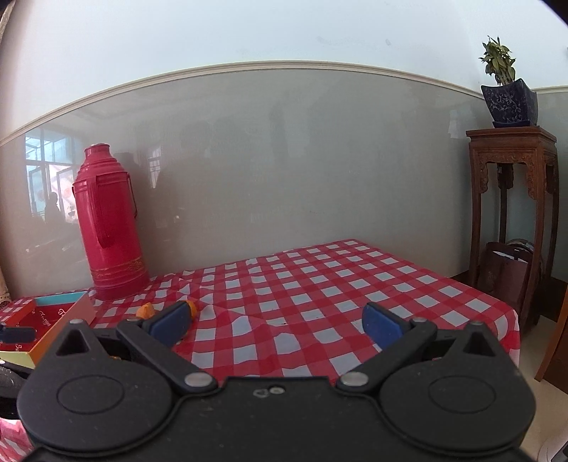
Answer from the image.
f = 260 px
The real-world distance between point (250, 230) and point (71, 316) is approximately 0.502 m.
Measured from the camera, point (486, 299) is 0.305 m away.
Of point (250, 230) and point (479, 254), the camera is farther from point (479, 254).
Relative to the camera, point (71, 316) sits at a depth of 0.341 m.
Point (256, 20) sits 0.616 m from the camera.
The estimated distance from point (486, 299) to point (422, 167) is 0.641 m.
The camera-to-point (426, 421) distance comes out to 0.038 m.
